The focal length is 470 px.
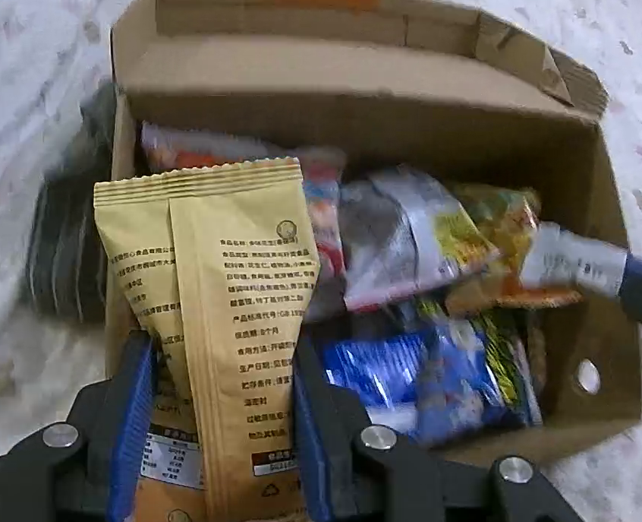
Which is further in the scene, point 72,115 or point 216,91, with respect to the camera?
point 72,115

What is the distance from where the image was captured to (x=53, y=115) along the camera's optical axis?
33.1cm

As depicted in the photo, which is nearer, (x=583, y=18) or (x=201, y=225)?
(x=201, y=225)

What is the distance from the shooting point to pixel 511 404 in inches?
10.07

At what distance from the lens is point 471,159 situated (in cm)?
28.9

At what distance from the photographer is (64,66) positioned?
1.129ft

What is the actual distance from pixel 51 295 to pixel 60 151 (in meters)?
0.136

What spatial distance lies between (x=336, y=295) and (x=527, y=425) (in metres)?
0.161

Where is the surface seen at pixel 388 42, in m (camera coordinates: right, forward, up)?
(0.065, 0.370, 0.183)

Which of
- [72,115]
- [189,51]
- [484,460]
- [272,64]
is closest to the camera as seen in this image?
[484,460]

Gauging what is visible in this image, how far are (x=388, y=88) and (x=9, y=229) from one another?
26.8 cm

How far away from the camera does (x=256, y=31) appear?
0.340 meters

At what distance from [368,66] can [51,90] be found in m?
0.268

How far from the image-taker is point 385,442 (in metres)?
0.082

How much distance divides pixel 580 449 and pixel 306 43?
1.046 feet

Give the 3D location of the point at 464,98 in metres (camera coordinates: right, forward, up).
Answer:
(0.078, 0.226, 0.081)

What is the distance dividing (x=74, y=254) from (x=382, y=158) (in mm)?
194

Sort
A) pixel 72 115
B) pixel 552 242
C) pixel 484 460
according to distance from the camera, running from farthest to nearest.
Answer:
pixel 72 115, pixel 484 460, pixel 552 242

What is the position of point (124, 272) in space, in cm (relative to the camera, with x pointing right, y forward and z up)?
(-4.9, 10.9, -0.3)

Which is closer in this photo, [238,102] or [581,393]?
[238,102]

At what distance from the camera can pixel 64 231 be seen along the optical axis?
250 mm

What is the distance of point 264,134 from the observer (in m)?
0.232

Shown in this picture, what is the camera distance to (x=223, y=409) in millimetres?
103
